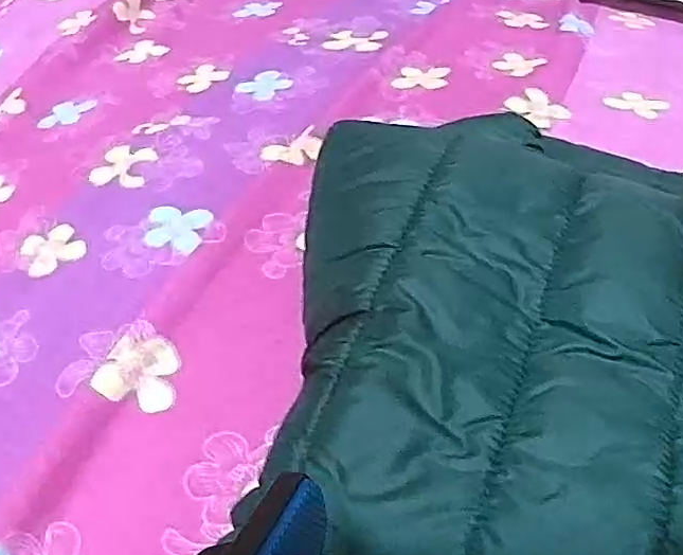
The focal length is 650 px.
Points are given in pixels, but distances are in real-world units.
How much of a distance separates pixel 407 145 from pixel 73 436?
171 millimetres

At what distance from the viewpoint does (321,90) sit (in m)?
0.415

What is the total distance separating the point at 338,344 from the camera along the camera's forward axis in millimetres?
189

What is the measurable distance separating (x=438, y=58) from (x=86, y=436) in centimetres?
34.1

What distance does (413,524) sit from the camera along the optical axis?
15.3 centimetres

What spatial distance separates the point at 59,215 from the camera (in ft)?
1.124

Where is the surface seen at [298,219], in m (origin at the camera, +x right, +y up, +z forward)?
(-0.022, 0.028, 0.317)

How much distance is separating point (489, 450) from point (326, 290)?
7.5 cm

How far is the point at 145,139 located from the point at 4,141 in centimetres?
11.8

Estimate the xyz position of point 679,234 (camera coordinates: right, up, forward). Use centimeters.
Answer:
(11.9, 1.6, 20.8)

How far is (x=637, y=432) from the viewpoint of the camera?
0.159 m

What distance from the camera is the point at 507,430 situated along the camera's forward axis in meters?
0.167

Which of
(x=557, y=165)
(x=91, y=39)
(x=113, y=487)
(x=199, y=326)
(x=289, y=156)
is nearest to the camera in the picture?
(x=113, y=487)

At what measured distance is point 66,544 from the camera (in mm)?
203

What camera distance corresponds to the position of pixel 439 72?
425 millimetres

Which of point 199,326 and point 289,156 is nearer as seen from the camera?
point 199,326

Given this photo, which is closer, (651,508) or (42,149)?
(651,508)
